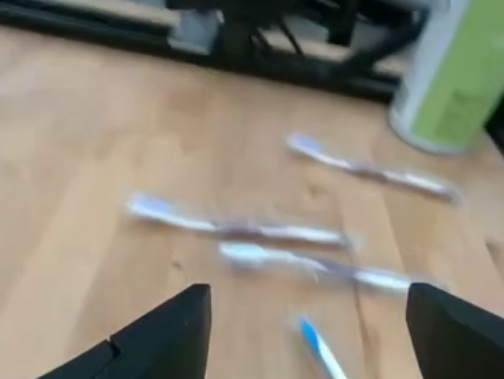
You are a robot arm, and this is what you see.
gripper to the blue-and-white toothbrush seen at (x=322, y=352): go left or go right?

The answer is right.

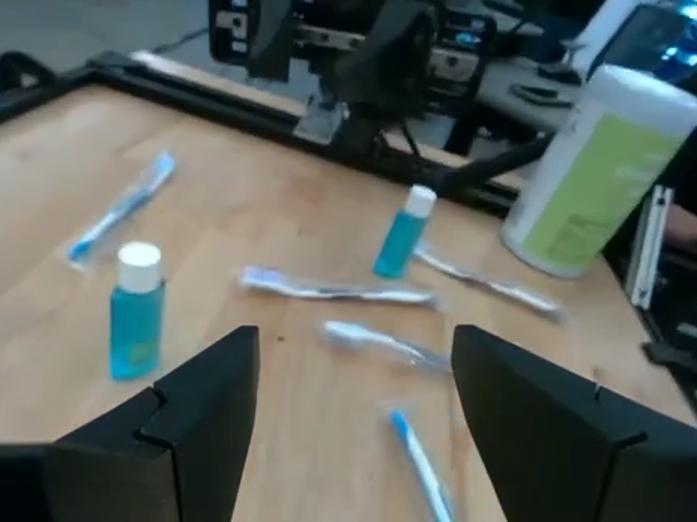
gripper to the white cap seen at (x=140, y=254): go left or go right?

The answer is left.

